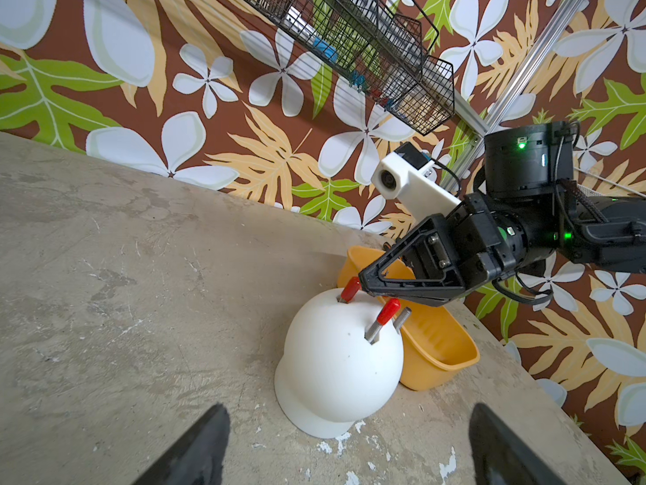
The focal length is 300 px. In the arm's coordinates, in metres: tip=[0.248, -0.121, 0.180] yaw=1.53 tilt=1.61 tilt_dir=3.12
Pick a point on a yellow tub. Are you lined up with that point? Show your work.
Yellow tub: pixel (431, 364)
Going straight down, the gripper lands: below the image
Error right in the image ≈ 0.177 m
Error up in the image ≈ 0.218 m
Image right, in the arm's axes = (cos(yaw), sin(yaw)) = (cos(1.53), sin(1.53)) = (0.041, 0.999)
Image up, in the arm's axes = (-sin(yaw), cos(yaw)) = (-0.999, 0.041)
Move = error right × image right + error up × image up = 0.177 × (0.041, 0.999) + 0.218 × (-0.999, 0.041) = (-0.211, 0.186) m
Goal = tip + move = (0.248, -0.121) + (-0.211, 0.186) = (0.037, 0.065) m
Length of the move = √((-0.211)² + 0.186²) = 0.281 m
Lined up (within 0.02 m)? 0.281 ≥ 0.02, so no
